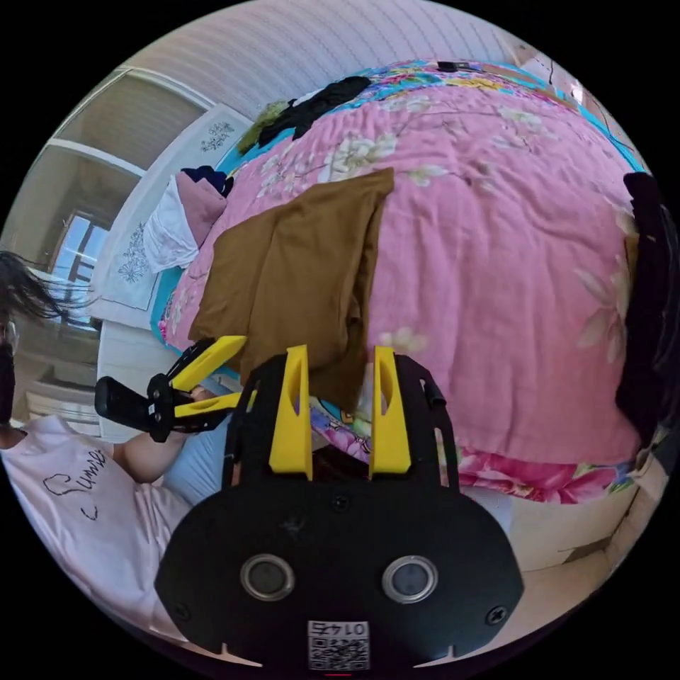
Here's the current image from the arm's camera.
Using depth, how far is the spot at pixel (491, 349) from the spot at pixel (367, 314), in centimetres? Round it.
11 centimeters
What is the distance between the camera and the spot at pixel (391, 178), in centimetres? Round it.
19 centimeters
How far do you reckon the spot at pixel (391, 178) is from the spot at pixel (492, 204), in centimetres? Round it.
12 centimeters
